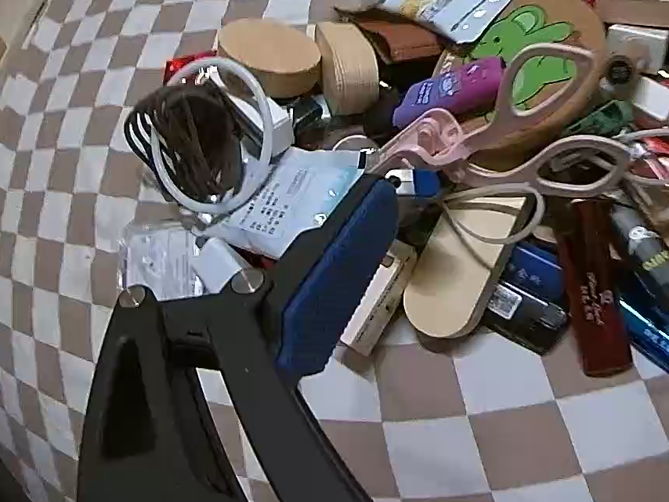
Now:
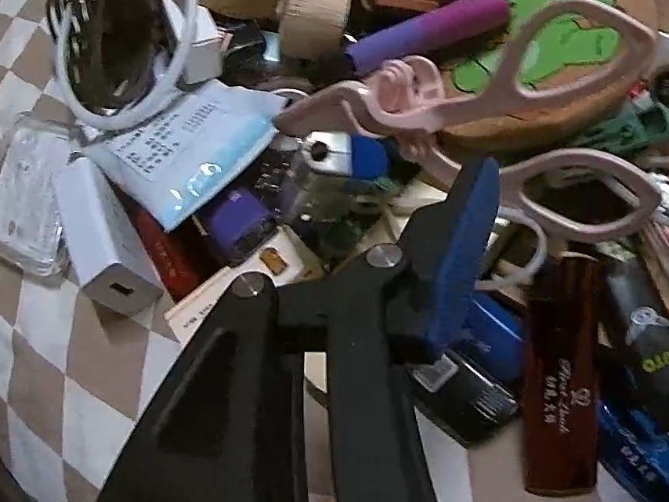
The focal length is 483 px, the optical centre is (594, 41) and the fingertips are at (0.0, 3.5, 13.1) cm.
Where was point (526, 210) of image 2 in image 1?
[542, 187]
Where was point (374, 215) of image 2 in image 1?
[437, 212]
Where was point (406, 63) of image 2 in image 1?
[433, 118]
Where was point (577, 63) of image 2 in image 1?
[552, 81]
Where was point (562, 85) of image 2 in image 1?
[545, 100]
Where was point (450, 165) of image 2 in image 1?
[482, 175]
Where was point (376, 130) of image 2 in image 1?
[429, 167]
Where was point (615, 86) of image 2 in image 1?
[582, 89]
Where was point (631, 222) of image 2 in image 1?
[613, 175]
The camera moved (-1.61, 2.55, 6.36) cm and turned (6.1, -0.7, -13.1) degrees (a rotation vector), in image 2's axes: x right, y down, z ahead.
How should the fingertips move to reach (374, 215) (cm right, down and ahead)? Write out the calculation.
Match in image 1: (437, 212)
Lens distortion: too large to triangulate
Estimated depth ≈ 13.1 cm
Right of the camera ≈ -6.8 cm
Down from the camera ≈ 5.4 cm
Offset = (right, down, depth) - fingertips = (-6.8, 5.4, 13.1) - (0.0, 3.5, 13.1) = (-6.8, 1.9, 0.0) cm
If I closed now, would that point be between the fingertips? no
